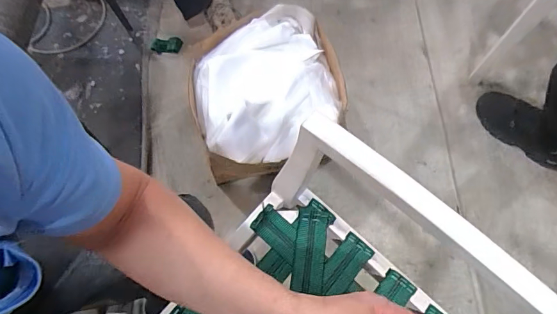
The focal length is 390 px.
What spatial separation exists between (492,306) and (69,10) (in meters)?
1.53

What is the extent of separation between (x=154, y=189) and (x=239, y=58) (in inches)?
23.51

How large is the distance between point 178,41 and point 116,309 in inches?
31.74

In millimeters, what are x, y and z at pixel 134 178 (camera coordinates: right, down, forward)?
(-156, 23, 422)

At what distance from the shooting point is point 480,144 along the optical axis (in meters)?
1.12

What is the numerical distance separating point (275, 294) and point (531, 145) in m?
0.97

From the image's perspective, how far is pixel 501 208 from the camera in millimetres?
1078

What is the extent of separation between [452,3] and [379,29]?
34.1 centimetres

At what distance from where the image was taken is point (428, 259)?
3.284 ft

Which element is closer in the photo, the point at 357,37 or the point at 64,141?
the point at 64,141

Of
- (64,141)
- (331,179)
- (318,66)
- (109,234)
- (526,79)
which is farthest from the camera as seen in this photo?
(526,79)

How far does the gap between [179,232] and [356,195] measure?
28.72 inches

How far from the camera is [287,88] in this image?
889mm

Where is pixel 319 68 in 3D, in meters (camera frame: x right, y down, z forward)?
(0.100, -0.219, 0.959)

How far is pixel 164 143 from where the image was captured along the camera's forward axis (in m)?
1.14

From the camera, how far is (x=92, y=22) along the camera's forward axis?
4.254 feet

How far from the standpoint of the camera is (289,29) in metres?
0.99

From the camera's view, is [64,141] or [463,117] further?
[463,117]

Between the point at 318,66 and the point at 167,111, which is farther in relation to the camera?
the point at 167,111

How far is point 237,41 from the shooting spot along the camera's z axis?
96.4 cm

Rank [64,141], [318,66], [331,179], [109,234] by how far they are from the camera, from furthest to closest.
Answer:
[331,179] > [318,66] > [109,234] > [64,141]

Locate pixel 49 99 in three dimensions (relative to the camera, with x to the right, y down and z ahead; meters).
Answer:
(-0.169, -0.042, 0.286)

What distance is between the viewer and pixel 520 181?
3.509ft
